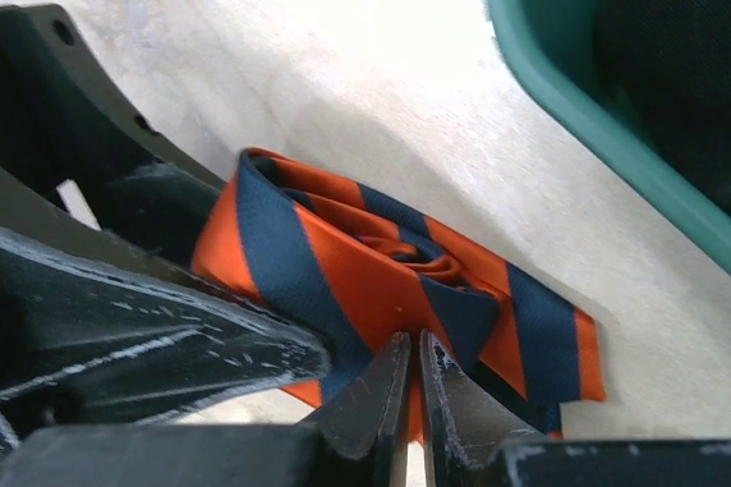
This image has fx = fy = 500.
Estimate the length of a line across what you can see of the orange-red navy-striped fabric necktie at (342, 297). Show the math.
Real size ≈ 12.0 cm
Endpoints: (204, 228), (557, 404)
Size in the image = √((557 - 204)² + (404 - 228)²) = 394 px
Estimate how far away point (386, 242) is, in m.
0.160
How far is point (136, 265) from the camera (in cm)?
12.1
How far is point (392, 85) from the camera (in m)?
0.178
